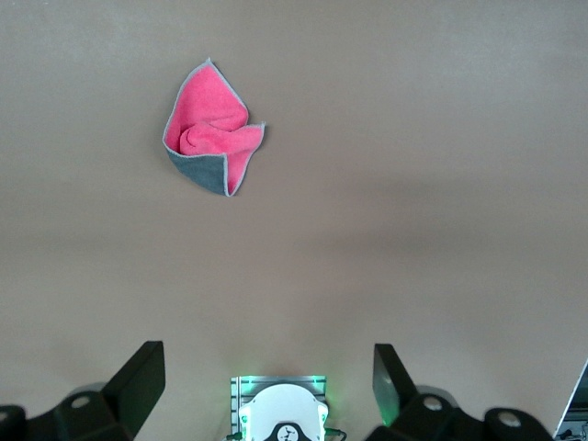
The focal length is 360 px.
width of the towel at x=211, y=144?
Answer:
I'd put it at 134 millimetres.
